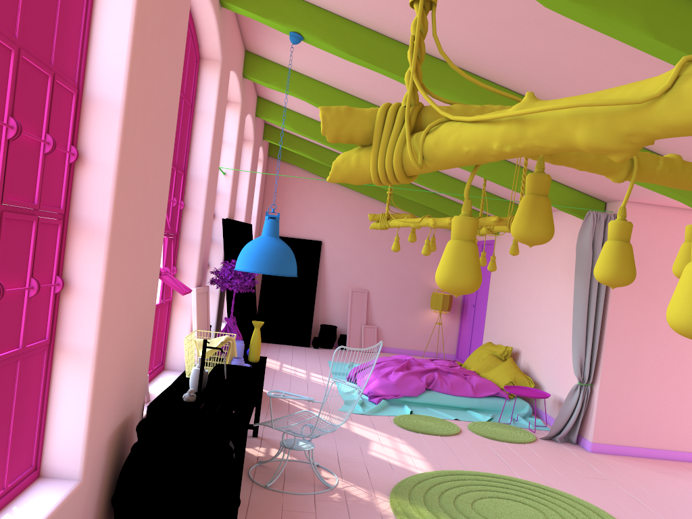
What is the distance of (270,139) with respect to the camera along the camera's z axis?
10.7 meters

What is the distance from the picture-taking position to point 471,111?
141 cm

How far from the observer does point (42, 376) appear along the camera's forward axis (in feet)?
9.00

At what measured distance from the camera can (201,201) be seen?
5.38 meters

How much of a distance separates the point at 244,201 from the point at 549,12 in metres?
6.22

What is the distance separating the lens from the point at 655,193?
20.4 ft

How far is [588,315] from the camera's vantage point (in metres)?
7.00

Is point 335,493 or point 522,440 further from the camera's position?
point 522,440

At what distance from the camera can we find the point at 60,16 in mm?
2482

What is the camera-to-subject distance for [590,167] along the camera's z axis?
5.01 ft

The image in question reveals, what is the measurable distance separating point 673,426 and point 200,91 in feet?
20.9

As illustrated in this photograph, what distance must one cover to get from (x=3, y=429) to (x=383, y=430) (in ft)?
16.2

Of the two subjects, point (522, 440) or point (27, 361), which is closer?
point (27, 361)

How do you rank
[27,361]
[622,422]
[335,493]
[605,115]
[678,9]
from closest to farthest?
[605,115] → [27,361] → [678,9] → [335,493] → [622,422]

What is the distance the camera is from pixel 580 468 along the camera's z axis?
6270 mm

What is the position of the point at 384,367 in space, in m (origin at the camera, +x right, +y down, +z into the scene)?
(0.58, 1.53, 9.01)

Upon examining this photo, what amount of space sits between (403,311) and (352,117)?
1154 centimetres

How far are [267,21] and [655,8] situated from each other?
298cm

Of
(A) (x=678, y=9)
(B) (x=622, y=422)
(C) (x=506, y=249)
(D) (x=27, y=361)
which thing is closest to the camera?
(D) (x=27, y=361)

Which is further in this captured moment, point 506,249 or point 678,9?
point 506,249

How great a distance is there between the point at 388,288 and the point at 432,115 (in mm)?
11420

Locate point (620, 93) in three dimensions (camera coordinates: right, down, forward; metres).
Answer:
(0.44, -0.28, 0.97)

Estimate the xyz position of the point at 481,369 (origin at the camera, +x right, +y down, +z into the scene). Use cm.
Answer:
(207, 157, 917)
